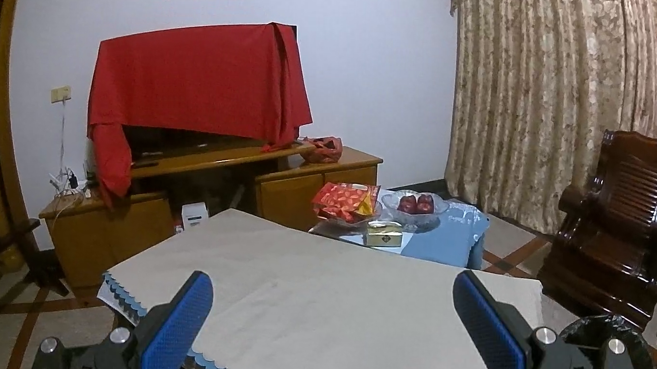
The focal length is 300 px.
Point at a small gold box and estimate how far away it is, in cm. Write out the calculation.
Location: (383, 234)
Endpoints: (364, 233), (402, 234)
Size in the image = √((402 - 364)² + (234 - 233)²) = 38 px
Physical size ≈ 12.9 cm
Distance from the camera = focal length · physical size / size in the image = 300 · 12.9 / 38 = 101.8 cm
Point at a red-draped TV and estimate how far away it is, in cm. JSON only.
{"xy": [197, 90], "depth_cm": 135.7}
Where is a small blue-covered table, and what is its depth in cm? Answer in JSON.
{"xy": [447, 239], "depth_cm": 103.5}
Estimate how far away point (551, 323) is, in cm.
111.3
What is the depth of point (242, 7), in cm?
155.5
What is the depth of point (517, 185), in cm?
223.5
